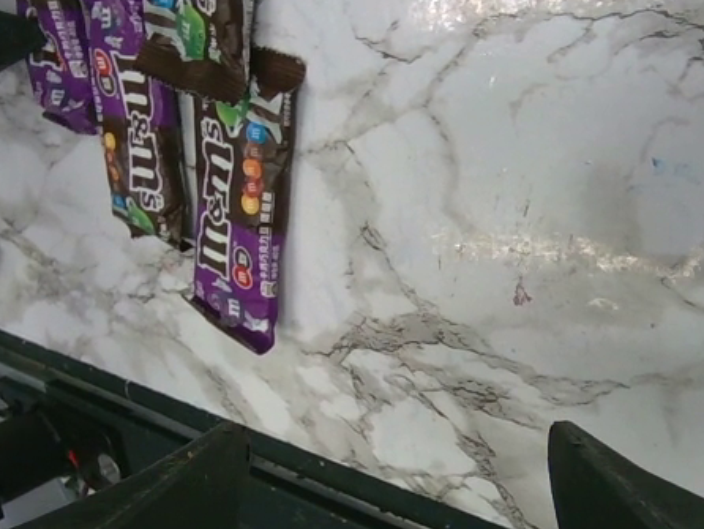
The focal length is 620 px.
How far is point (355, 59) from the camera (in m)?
0.226
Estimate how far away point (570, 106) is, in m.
0.188
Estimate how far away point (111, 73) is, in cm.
28.8
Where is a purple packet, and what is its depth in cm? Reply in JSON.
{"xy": [243, 139], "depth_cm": 25.6}
